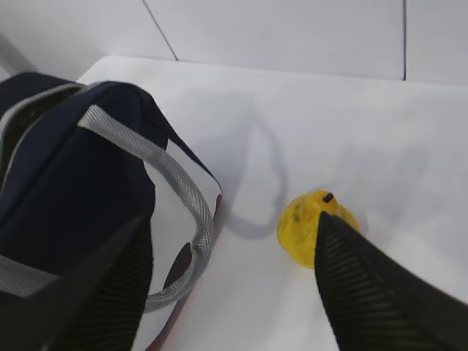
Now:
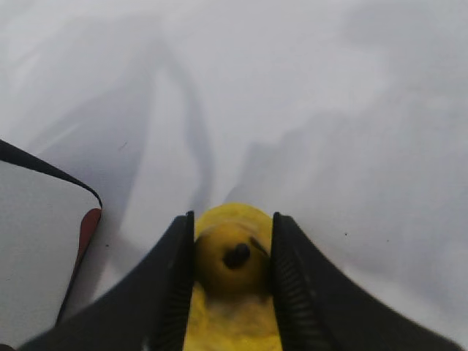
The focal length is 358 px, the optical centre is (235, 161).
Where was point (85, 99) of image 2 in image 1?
[203, 136]
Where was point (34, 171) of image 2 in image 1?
[201, 168]
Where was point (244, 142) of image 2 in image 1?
[307, 170]
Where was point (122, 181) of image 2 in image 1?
[231, 185]
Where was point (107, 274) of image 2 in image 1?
[224, 231]
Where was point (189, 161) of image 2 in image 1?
[274, 177]
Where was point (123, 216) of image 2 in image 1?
[233, 203]
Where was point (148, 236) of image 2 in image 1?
[249, 214]
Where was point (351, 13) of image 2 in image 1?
[371, 109]
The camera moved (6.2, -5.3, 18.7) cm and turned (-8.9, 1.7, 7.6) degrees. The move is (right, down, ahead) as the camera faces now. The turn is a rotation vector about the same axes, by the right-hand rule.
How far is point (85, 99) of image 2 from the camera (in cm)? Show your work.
Match in image 1: (203, 136)
Lens distortion: small
With the camera's turn undone = (203, 136) rotated by (8.9, -1.7, -7.6) degrees = (185, 84)
Shift in x = 185 − 85 = 100 px
Pixels from centre = 185 − 235 = -50 px
Depth = (focal length × move right − pixels from centre × move ahead) / shift = (358 × 6.2 − (-50) × 18.7) / 100 = (2219.6 − (-935)) / 100 = 3154.6 / 100 = 31.5 cm
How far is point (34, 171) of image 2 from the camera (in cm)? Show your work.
Match in image 1: (201, 168)
Lens distortion: small
With the camera's turn undone = (201, 168) rotated by (8.9, -1.7, -7.6) degrees = (187, 117)
Shift in x = 187 − 34 = 153 px
Pixels from centre = 187 − 235 = -48 px
Depth = (focal length × move right − pixels from centre × move ahead) / shift = (358 × 6.2 − (-48) × 18.7) / 153 = (2219.6 − (-897.6)) / 153 = 3117.2 / 153 = 20.4 cm
